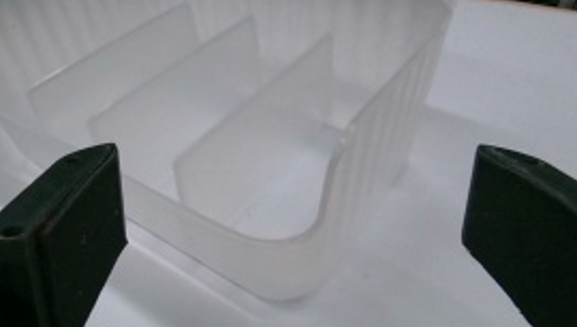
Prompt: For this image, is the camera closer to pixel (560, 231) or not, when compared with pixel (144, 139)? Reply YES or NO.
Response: YES

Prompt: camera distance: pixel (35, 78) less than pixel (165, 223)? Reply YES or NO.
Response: NO

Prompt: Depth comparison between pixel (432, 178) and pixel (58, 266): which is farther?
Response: pixel (432, 178)

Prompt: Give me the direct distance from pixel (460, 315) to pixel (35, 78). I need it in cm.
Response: 26.3

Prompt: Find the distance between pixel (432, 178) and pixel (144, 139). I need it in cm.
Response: 15.7

